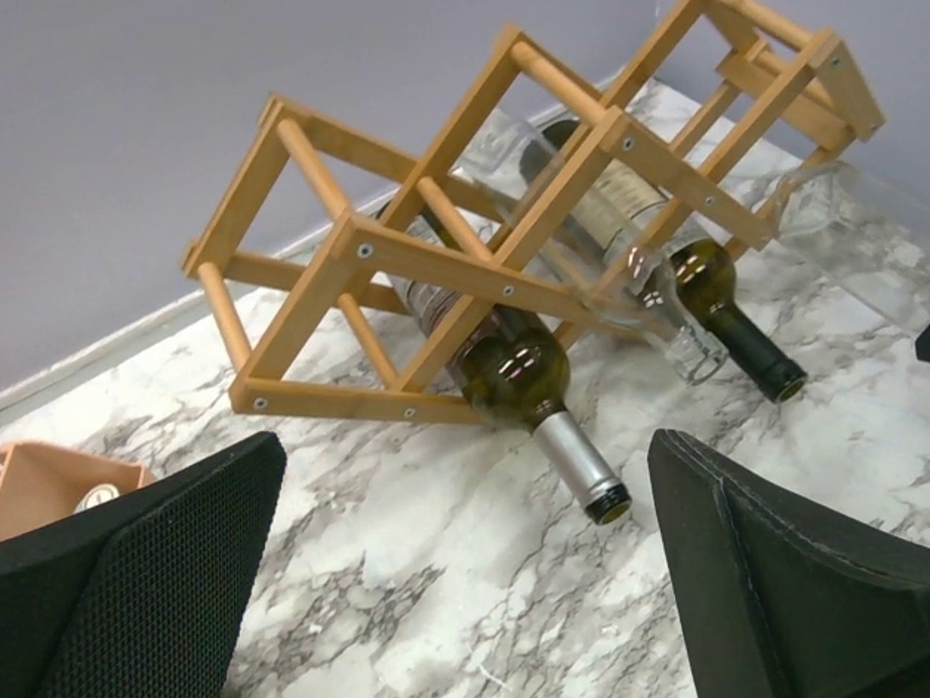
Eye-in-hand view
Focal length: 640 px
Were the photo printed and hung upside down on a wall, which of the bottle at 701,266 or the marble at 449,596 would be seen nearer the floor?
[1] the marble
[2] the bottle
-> 2
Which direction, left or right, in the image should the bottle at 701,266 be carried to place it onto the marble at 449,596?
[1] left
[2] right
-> 1
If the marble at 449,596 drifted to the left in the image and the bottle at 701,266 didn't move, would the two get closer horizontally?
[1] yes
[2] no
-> 2
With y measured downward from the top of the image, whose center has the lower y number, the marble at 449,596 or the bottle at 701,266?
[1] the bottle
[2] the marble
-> 1
